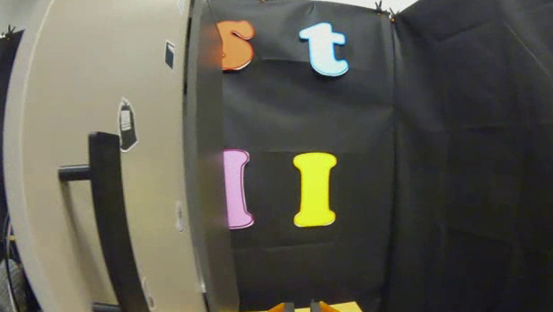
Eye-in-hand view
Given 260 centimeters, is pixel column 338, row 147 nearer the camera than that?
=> Yes
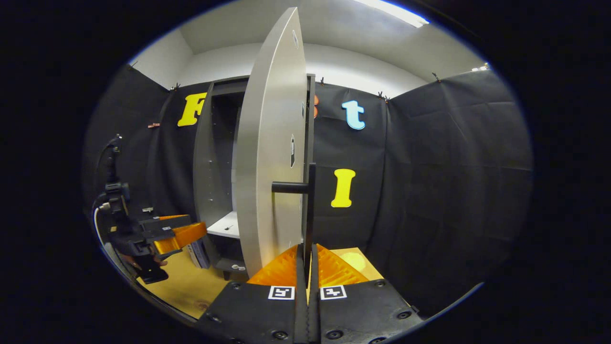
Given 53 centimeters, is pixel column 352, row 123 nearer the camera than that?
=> No
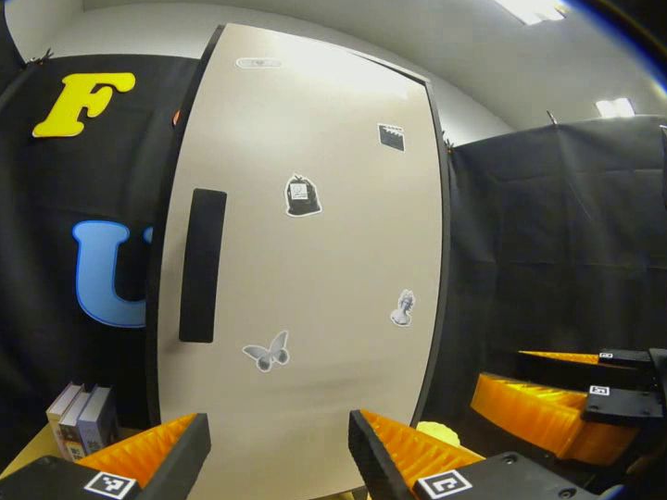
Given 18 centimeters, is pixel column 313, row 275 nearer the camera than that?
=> No
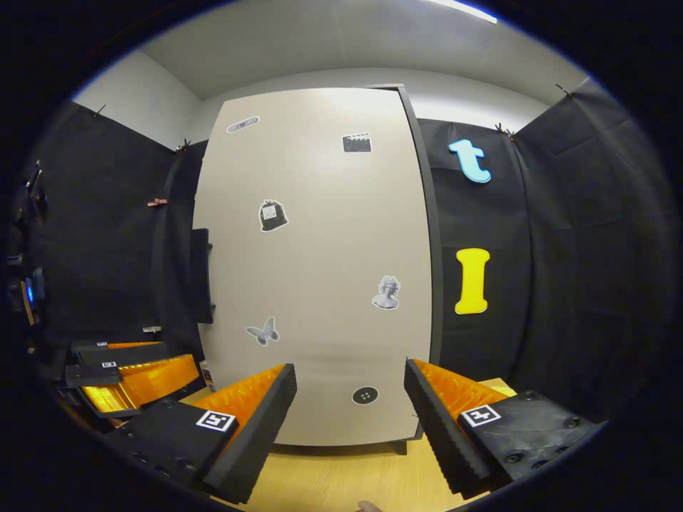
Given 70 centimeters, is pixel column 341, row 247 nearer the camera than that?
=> Yes
